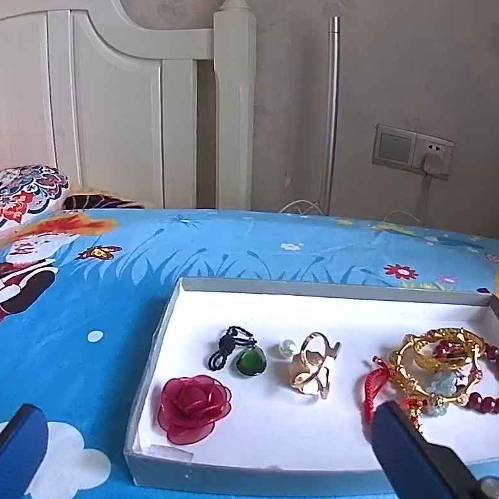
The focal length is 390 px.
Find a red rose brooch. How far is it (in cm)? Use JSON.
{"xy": [191, 405], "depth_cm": 21.8}
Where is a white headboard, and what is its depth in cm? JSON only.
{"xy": [36, 61], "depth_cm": 81.6}
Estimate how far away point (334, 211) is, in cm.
83.6
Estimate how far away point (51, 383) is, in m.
0.26
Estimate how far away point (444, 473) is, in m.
0.07
